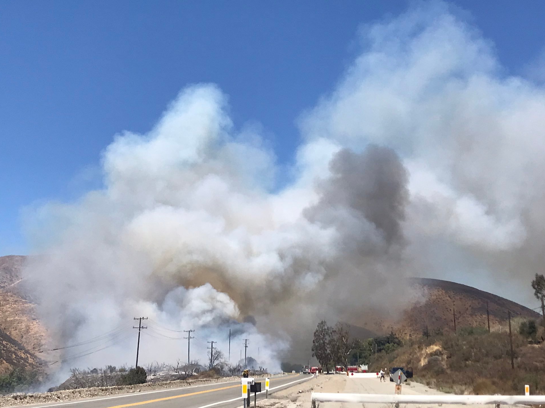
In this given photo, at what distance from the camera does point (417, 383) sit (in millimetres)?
53132

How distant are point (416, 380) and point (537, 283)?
21.7 metres

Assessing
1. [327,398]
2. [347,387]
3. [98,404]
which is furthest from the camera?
[347,387]

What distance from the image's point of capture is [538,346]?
5678 cm

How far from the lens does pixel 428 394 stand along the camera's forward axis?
3479 centimetres

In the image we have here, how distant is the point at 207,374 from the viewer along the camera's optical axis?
7857 cm

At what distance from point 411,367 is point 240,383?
3614 cm

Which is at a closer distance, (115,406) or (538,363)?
(115,406)

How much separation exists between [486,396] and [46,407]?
1809 cm

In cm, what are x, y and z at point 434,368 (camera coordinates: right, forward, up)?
(2118, 6363, -2157)

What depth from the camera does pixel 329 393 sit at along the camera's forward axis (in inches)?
646

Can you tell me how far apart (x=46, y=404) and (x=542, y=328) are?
62623mm

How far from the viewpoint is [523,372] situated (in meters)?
44.3

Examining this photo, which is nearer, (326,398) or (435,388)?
(326,398)

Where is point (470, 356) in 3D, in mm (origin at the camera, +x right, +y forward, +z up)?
(25192, 62032, -19394)

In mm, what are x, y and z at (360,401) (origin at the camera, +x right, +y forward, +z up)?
(2923, 16129, -6547)

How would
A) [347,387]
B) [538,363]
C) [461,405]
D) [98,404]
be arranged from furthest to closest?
[538,363] → [347,387] → [98,404] → [461,405]

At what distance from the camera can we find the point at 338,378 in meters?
62.0

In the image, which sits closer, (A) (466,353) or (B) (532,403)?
(B) (532,403)

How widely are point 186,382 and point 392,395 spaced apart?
128 ft

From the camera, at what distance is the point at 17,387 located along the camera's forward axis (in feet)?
235

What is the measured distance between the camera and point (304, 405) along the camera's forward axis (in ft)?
76.8

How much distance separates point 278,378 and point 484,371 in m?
28.4
